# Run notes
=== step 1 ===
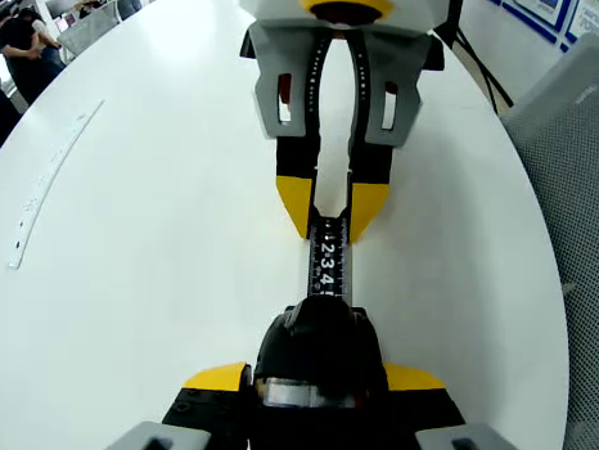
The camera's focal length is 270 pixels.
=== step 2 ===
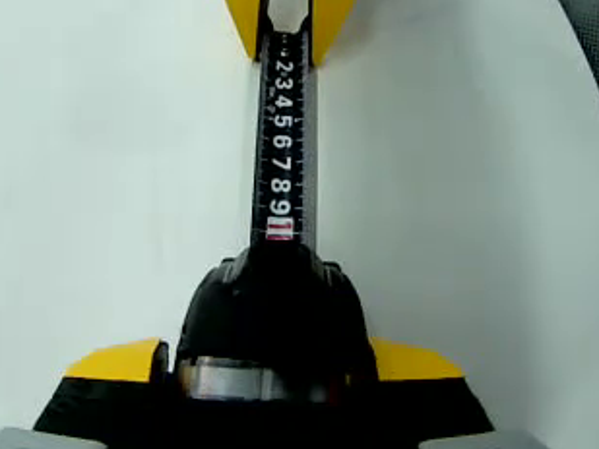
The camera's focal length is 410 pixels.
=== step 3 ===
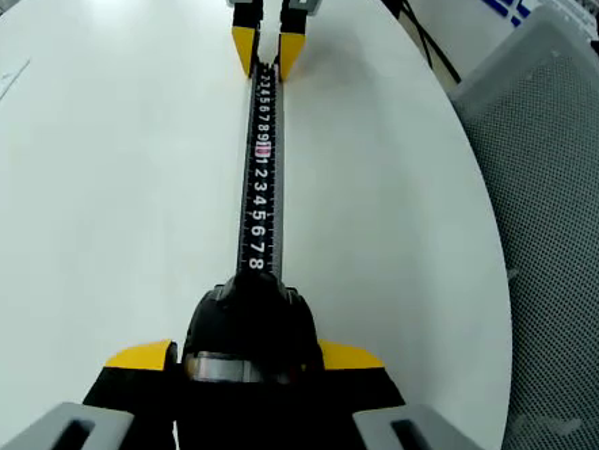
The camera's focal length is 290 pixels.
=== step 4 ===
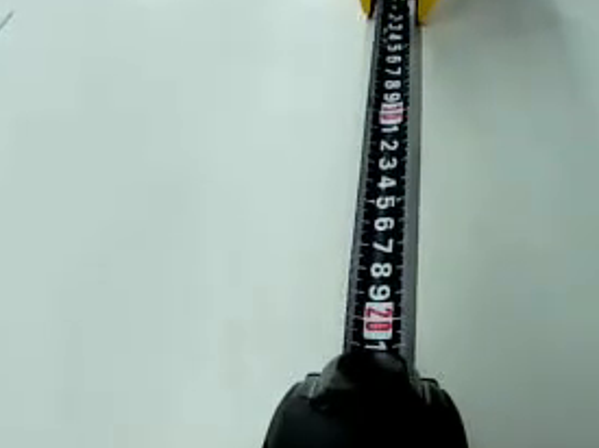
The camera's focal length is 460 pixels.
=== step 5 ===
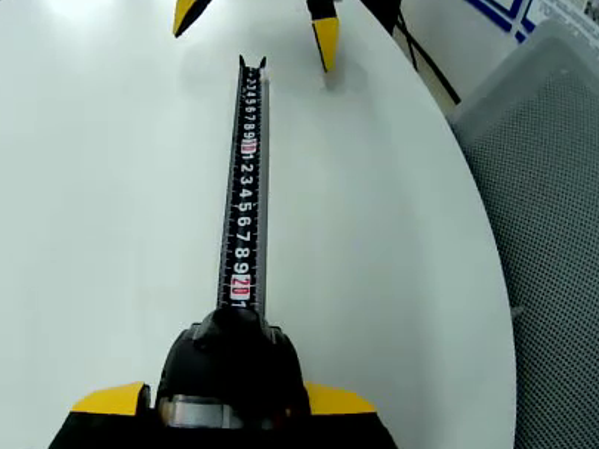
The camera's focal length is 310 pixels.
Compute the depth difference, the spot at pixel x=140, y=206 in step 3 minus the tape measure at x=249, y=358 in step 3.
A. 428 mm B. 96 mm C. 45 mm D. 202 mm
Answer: B.
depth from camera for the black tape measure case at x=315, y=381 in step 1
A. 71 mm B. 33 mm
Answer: A.
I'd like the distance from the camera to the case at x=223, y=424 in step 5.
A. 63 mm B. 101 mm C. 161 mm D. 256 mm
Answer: A.
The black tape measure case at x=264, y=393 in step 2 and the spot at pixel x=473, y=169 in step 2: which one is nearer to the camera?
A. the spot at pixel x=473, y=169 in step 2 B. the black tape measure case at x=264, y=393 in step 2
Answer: B.
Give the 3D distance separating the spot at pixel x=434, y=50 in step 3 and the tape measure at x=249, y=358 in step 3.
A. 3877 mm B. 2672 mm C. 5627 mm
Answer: B.
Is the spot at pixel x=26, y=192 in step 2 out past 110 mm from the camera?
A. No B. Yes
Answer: B.
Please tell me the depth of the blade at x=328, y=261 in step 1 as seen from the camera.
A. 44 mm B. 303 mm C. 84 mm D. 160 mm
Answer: D.
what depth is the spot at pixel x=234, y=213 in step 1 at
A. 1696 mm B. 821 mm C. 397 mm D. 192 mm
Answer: D.
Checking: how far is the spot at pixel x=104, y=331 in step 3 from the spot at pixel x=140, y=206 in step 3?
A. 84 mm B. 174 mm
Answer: A.
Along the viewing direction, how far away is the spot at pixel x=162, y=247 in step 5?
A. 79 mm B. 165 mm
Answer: B.
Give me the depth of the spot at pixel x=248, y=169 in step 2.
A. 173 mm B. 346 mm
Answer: A.
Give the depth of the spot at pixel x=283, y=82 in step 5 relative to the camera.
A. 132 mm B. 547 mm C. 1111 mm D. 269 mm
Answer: D.
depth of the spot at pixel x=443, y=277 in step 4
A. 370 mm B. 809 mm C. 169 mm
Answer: C.
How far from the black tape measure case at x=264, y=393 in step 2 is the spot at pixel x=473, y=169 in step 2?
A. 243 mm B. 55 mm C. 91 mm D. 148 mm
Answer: D.
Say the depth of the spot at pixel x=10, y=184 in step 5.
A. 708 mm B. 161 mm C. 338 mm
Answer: B.
